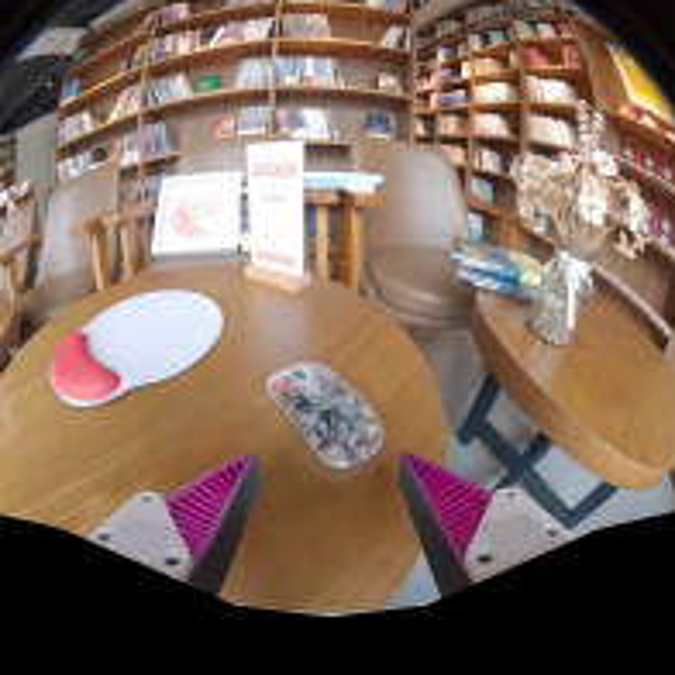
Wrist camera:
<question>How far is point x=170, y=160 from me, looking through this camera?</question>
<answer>Around 1663 mm.</answer>
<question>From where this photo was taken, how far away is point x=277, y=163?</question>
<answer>It's 365 mm away.</answer>
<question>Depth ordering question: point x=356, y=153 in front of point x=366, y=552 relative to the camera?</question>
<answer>No</answer>
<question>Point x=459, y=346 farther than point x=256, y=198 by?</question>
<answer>Roughly 1032 mm farther from the camera.</answer>
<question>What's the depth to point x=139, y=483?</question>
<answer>Somewhere near 173 mm.</answer>
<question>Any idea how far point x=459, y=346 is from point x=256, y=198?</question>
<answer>Somewhere around 1298 mm.</answer>
